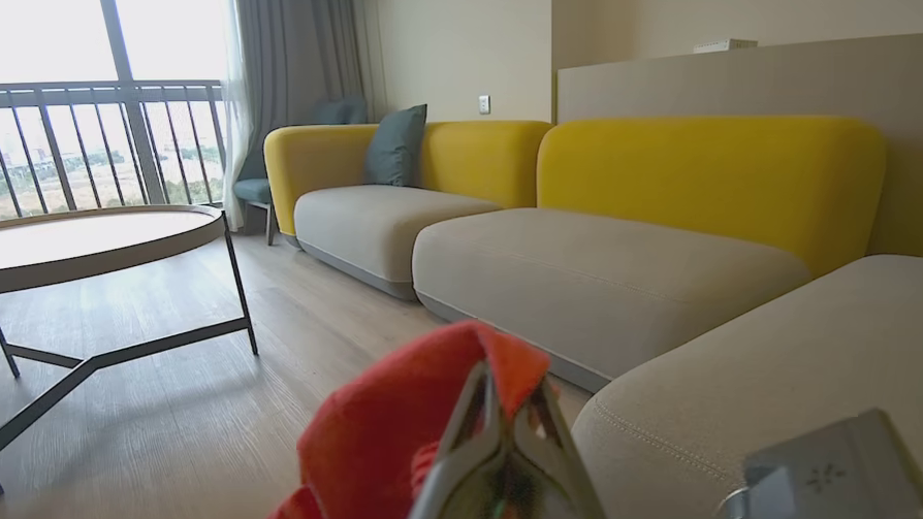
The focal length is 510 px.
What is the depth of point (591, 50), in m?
2.31
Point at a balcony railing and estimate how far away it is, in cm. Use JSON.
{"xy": [25, 149], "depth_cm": 255.4}
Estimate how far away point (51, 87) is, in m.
2.56
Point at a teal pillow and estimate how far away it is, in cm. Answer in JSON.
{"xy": [396, 141], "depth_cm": 253.9}
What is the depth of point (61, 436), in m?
1.19
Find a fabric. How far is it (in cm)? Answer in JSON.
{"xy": [768, 180], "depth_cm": 130.4}
